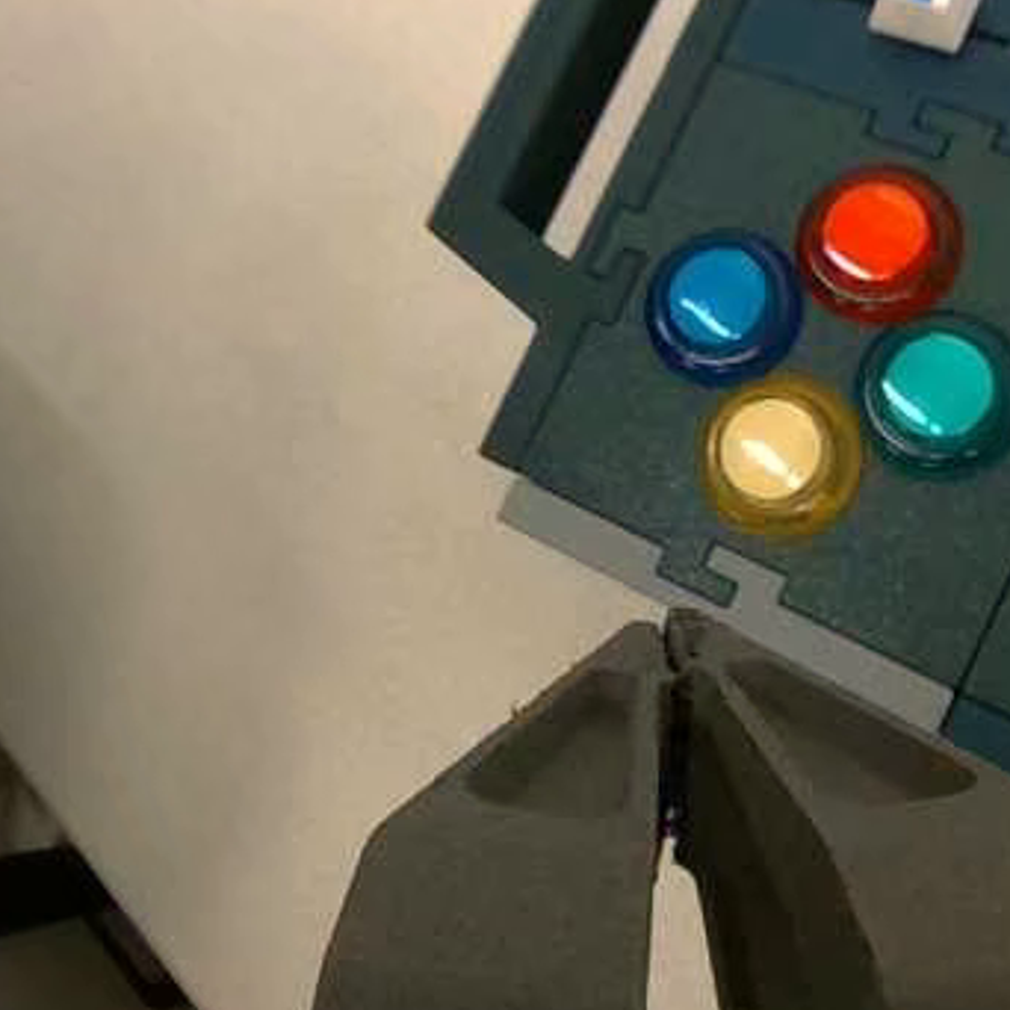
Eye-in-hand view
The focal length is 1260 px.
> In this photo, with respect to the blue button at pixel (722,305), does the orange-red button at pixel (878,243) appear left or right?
Right
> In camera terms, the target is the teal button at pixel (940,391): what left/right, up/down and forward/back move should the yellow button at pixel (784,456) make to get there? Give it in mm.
Right: 28 millimetres / up: 12 millimetres / back: 7 millimetres
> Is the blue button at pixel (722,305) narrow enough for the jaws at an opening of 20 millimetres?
No
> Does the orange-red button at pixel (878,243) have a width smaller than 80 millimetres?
Yes
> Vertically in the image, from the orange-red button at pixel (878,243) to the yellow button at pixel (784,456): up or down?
Down
